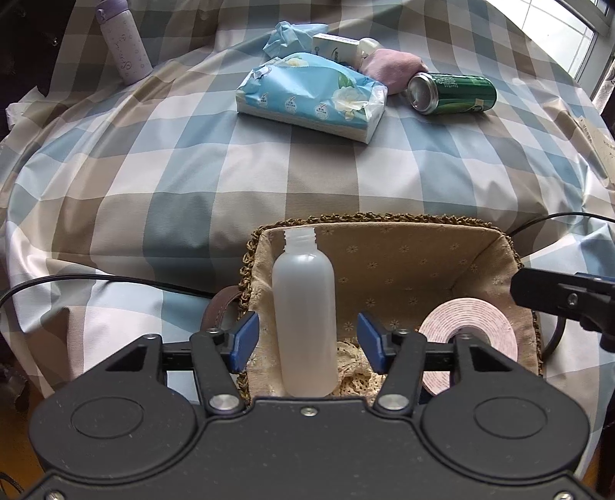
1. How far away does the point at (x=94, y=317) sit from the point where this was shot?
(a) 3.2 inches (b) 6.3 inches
b
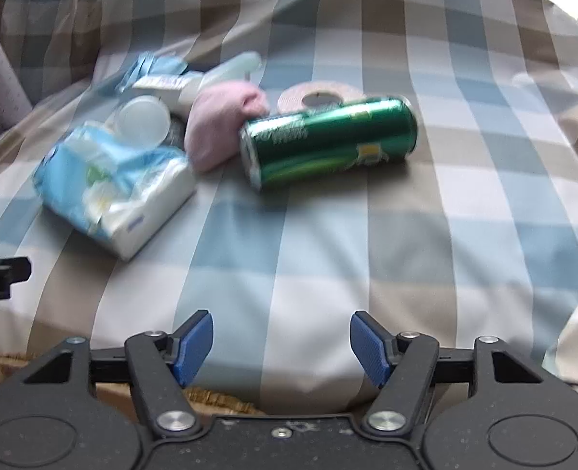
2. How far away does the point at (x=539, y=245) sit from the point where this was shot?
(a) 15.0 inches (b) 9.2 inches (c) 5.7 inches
b
